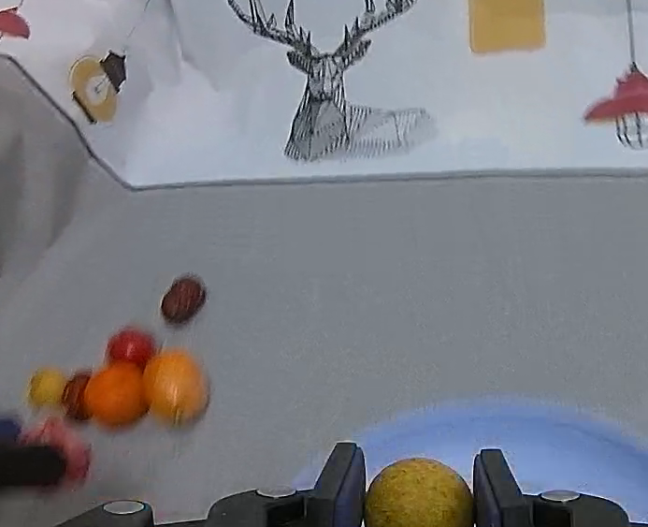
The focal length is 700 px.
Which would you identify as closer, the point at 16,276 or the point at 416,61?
the point at 16,276

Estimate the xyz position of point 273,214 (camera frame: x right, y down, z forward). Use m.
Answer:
(-0.037, -0.035, 0.509)

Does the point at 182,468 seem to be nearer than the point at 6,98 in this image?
Yes

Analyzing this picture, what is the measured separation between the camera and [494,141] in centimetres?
50.5

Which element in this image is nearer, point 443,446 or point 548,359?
point 443,446

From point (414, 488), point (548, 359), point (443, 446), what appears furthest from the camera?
point (548, 359)

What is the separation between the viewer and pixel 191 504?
1.087 feet

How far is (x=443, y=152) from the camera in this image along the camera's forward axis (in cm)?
51.2

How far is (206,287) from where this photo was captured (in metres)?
0.463

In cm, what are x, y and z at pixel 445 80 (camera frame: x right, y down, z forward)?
(9.5, -14.8, 54.6)

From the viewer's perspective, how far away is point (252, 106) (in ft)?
2.026

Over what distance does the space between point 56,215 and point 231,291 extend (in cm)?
18.8

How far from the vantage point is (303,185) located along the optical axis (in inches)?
20.86

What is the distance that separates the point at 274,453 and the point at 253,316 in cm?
10.7

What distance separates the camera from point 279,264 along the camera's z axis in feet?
1.519

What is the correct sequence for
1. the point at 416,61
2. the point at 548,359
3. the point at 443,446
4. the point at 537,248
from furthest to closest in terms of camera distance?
the point at 416,61
the point at 537,248
the point at 548,359
the point at 443,446

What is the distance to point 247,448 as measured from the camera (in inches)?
13.79

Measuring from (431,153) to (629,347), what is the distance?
0.771 feet

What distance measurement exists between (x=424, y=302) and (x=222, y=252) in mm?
162

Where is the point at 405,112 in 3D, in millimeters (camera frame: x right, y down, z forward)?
(63, -121, 552)

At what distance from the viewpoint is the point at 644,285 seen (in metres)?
0.361

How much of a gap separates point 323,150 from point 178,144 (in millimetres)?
146

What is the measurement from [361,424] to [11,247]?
0.321 m
